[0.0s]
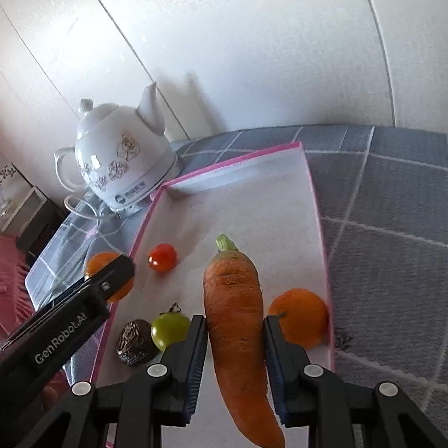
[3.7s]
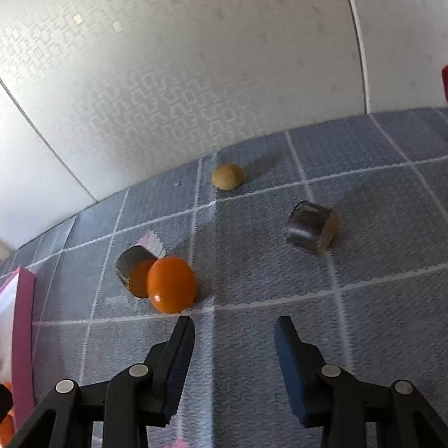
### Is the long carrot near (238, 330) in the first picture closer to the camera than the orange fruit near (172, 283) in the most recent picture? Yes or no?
yes

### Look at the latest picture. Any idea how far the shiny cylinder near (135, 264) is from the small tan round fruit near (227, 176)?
113 mm

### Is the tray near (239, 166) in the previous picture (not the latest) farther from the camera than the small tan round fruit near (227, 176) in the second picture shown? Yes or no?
yes

